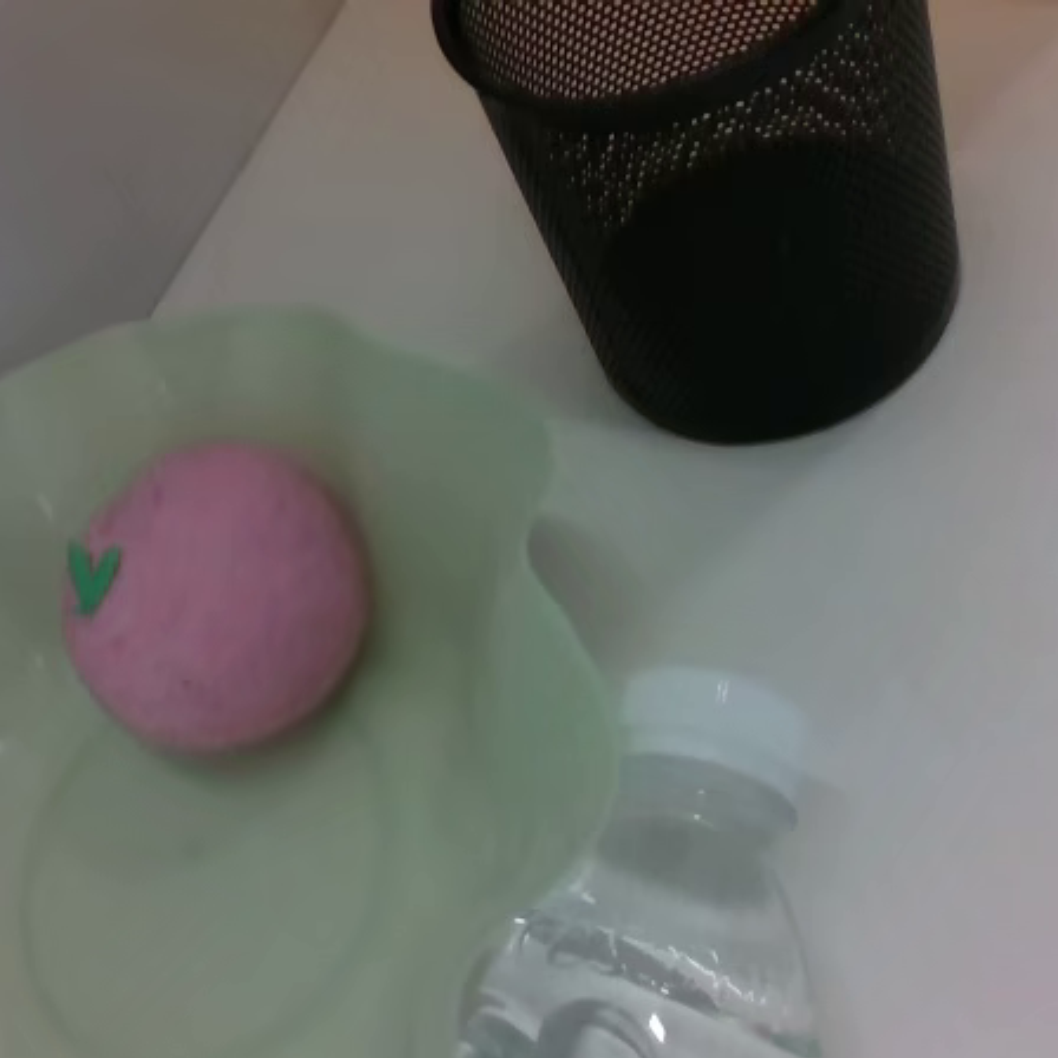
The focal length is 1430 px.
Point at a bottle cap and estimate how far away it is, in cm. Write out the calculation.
Position in the image: (688, 714)
Endpoints: (706, 760), (731, 677)
Apparent size = √((731 - 706)² + (760 - 677)²) = 87 px
Real size ≈ 1.6 cm
Distance from the camera = focal length × real size / apparent size = 1430 × 1.6 / 87 = 26.3 cm
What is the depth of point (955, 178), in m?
0.318
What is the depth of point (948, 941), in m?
0.245
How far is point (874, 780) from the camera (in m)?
0.263
